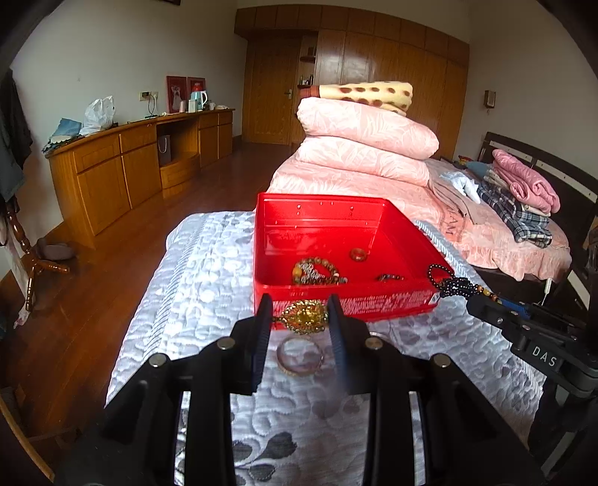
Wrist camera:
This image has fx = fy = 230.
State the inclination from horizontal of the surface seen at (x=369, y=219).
about 88°

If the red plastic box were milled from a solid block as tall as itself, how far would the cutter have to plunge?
about 65 mm

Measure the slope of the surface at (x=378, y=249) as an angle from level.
about 2°

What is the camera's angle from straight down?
about 57°

